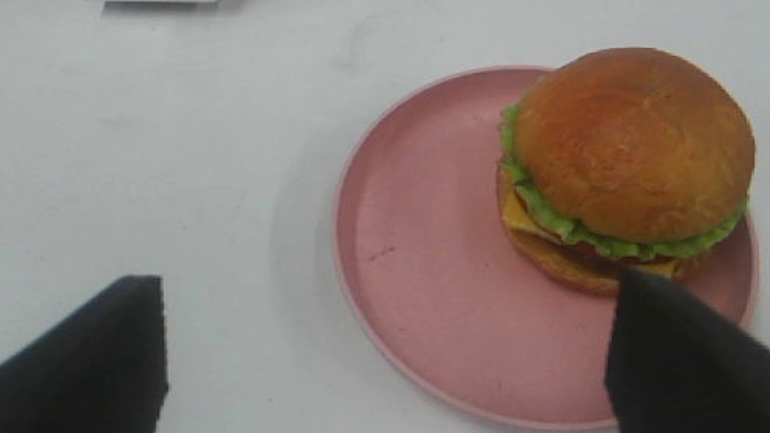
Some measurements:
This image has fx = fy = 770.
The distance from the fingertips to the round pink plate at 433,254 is 11in.
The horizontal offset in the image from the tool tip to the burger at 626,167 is 4in to the right.
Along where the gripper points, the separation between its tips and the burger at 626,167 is 8in.
